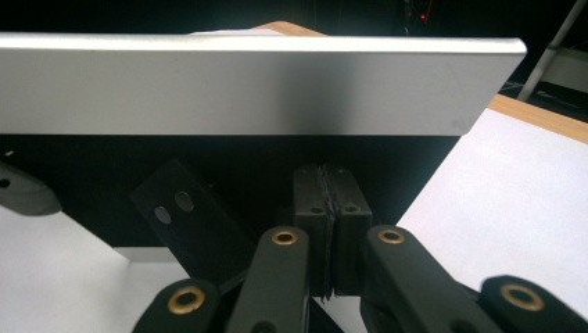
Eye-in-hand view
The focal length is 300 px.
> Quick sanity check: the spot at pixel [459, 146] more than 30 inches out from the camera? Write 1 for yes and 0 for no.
0
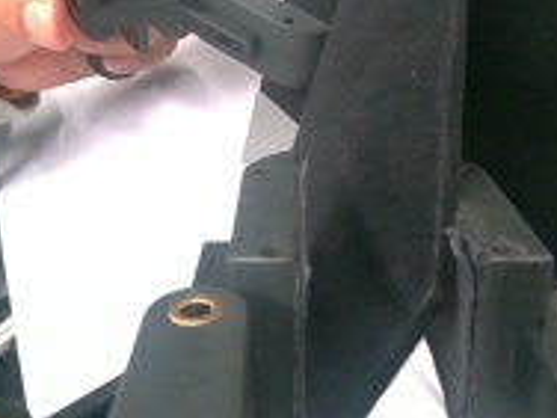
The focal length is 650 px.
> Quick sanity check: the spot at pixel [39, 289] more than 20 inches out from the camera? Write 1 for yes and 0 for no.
0
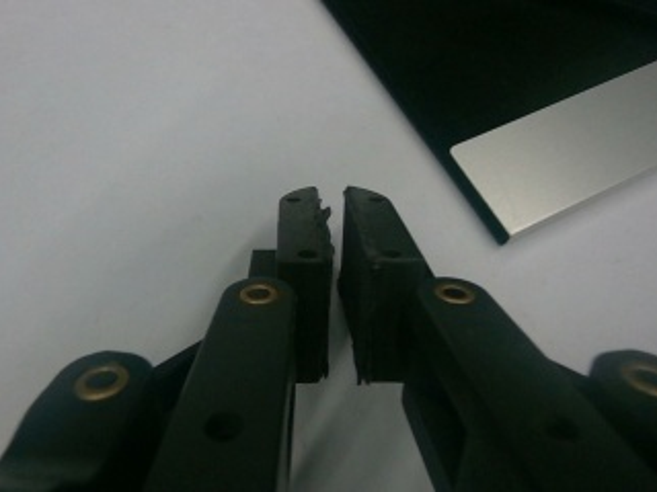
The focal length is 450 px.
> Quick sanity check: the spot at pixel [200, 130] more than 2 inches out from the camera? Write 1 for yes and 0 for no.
1
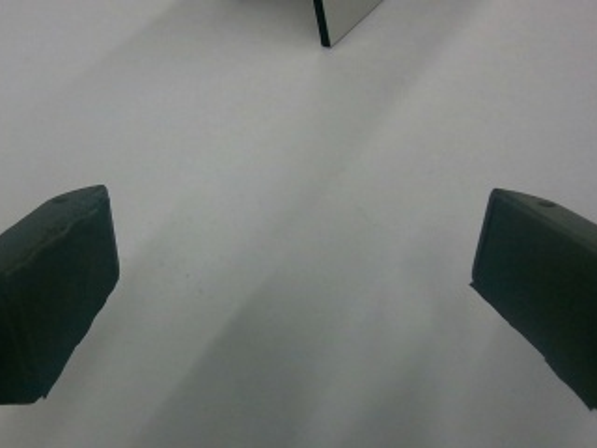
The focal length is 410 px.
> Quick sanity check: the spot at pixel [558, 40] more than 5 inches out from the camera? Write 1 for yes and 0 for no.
1
